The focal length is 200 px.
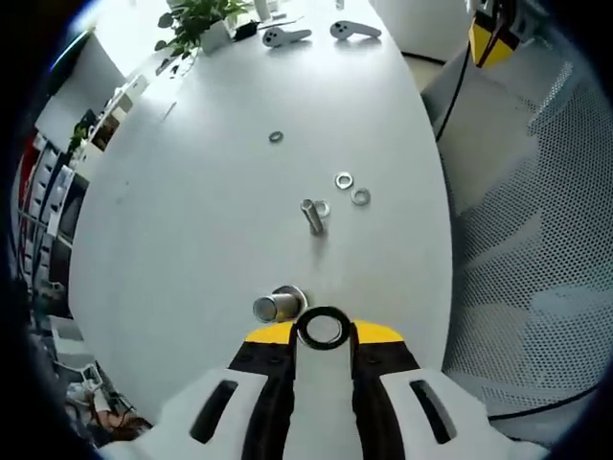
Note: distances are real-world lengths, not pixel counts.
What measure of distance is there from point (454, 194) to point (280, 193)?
8.05 inches

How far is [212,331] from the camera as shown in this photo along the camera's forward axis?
186 mm

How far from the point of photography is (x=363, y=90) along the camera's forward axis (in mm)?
254

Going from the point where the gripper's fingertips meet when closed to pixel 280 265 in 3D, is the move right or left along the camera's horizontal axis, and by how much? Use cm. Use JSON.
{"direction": "left", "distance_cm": 3.6}

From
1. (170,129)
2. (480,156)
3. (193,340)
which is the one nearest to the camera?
(480,156)

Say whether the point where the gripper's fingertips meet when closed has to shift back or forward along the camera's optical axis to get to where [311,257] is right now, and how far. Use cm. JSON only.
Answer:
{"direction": "forward", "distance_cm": 6.9}

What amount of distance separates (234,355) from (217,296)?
0.222 ft

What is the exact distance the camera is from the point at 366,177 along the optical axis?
209 millimetres

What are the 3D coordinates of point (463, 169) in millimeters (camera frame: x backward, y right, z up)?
(-187, 169, 76)

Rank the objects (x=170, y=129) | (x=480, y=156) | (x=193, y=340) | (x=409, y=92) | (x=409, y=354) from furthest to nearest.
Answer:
(x=170, y=129)
(x=409, y=92)
(x=193, y=340)
(x=480, y=156)
(x=409, y=354)

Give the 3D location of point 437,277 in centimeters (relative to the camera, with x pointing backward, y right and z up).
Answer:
(-17.1, 11.5, -4.3)

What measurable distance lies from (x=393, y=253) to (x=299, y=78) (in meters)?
0.333

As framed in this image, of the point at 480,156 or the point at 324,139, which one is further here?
the point at 324,139

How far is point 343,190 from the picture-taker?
209 mm

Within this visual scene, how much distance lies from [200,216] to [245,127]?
14.6cm

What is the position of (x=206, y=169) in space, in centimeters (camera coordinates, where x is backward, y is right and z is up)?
(-25.0, -16.3, 9.3)

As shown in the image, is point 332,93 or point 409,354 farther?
point 332,93

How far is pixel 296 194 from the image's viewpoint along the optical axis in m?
0.215

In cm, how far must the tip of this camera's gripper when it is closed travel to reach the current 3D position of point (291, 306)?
3.0

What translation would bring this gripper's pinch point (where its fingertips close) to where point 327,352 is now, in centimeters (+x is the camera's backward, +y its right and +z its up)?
(-4.3, 1.0, -6.1)

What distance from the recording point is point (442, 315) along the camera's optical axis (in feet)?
0.524

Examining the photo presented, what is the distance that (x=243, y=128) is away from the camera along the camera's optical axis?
0.261m

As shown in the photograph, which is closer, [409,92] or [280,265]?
[280,265]

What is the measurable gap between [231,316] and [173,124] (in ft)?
1.408

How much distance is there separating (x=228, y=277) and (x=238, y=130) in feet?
0.699

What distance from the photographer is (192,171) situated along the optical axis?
0.834 ft

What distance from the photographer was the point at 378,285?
178 mm
